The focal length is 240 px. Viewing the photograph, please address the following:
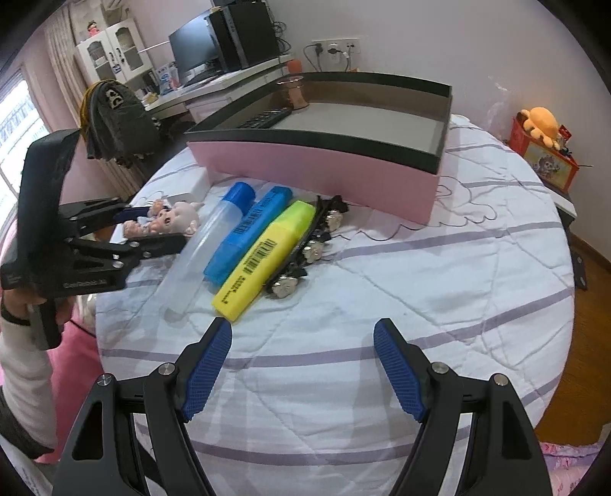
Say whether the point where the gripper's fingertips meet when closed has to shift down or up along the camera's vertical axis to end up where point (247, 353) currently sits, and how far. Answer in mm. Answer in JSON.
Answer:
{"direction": "down", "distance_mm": 19}

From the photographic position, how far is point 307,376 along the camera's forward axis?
0.117 m

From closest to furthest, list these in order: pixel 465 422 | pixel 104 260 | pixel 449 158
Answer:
pixel 465 422
pixel 104 260
pixel 449 158

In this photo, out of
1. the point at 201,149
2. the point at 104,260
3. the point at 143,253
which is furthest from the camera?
the point at 201,149

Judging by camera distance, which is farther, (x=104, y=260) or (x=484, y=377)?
(x=104, y=260)

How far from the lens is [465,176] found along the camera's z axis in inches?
7.06

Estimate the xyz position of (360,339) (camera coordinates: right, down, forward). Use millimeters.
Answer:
(33, 44, 124)

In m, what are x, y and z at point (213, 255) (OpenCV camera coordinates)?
(-0.066, -0.004, 0.168)

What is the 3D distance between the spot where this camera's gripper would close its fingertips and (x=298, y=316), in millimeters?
12

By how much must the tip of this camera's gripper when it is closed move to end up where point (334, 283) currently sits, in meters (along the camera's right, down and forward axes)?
(0.020, -0.023, 0.019)

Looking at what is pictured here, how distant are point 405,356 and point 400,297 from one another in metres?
0.060

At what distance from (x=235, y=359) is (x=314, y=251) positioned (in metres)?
0.087

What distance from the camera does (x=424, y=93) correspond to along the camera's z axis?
0.233 metres

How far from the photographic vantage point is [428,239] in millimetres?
151

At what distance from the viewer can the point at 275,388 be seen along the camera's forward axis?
0.380 feet

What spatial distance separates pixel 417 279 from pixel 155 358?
0.619ft

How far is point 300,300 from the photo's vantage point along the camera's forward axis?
0.146 meters

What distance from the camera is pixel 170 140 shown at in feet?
3.767

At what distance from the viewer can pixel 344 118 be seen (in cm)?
27.6

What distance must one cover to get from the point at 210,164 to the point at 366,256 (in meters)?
0.221

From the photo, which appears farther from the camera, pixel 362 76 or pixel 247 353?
pixel 362 76

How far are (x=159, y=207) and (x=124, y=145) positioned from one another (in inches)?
46.94

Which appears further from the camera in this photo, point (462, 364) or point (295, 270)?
point (295, 270)

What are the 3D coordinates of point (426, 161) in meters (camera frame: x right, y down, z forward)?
(0.077, -0.062, 0.121)

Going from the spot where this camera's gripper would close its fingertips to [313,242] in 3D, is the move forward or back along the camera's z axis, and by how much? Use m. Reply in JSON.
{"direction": "forward", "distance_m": 0.031}

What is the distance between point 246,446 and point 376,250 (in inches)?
5.83

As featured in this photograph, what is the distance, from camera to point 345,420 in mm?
99
